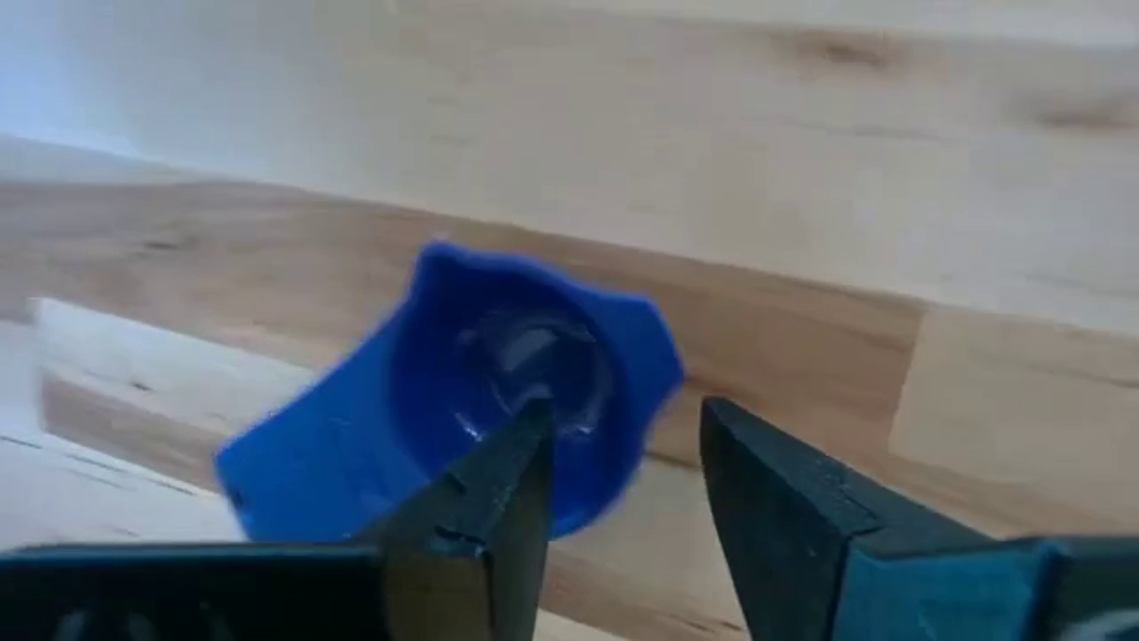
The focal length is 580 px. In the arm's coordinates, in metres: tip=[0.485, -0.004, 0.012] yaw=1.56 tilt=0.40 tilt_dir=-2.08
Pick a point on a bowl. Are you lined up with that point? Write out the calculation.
Bowl: at (515, 365)
Going straight down, the gripper lands at: (635, 420)
Gap right in the image: about -0.027 m
Gap up in the image: about 0.007 m
Image right, in the arm's axes = (cos(yaw), sin(yaw)) = (cos(1.56), sin(1.56)) = (0.011, 1.000)
Image up, in the arm's axes = (-sin(yaw), cos(yaw)) = (-1.000, 0.011)
Move = gap right * image right + gap up * image up = -0.027 * (0.011, 1.000) + 0.007 * (-1.000, 0.011) = (-0.007, -0.027) m
Target = tip + move = (0.485, -0.004) + (-0.007, -0.027) = (0.478, -0.031) m
Length of the move = sqrt((-0.007)^2 + (-0.027)^2) = 0.028 m
Lined up (within 0.02 m)? 0.028 >= 0.02, so no
